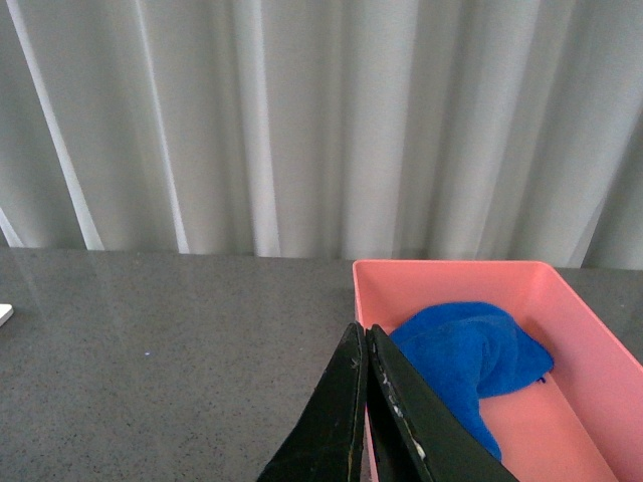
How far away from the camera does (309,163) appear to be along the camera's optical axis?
62.7 centimetres

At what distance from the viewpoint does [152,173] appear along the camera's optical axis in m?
0.667

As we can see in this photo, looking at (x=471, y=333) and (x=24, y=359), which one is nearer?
(x=471, y=333)

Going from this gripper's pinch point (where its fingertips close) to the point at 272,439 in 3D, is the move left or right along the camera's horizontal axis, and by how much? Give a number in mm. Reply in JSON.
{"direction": "left", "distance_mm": 57}

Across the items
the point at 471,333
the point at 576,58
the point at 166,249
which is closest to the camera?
the point at 471,333

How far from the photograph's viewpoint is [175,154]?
60.4 centimetres

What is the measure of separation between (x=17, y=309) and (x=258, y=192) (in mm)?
386

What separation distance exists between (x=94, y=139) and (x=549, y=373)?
712mm

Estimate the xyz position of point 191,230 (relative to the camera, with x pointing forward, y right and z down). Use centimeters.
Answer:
(68.0, -22.1, -2.7)

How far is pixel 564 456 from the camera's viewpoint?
0.381 m

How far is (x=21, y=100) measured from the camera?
1.986 ft

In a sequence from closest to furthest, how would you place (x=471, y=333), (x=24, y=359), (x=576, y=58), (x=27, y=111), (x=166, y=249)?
(x=471, y=333), (x=24, y=359), (x=576, y=58), (x=27, y=111), (x=166, y=249)

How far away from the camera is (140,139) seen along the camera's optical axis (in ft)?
2.101

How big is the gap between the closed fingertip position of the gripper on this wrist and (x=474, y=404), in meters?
0.341

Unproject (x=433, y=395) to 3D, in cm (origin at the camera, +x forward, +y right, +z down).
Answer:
(7.3, 2.1, 2.7)

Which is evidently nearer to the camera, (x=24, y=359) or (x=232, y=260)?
(x=24, y=359)

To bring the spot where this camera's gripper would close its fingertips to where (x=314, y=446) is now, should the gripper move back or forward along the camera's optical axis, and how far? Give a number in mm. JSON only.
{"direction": "back", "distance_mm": 38}

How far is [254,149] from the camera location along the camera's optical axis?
0.604 metres

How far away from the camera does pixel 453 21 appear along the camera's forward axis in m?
0.522

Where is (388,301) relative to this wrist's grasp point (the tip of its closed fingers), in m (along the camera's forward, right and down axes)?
(0.421, 0.079, 0.050)

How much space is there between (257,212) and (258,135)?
13.2 cm

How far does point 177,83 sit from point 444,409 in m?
0.597

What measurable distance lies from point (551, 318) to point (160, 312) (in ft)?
1.676

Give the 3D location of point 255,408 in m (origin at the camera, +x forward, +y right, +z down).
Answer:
(0.428, -0.071, 0.174)

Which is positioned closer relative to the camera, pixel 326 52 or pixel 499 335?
pixel 499 335

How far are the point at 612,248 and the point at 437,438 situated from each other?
30.65 inches

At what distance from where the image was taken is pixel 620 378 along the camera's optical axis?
368 mm
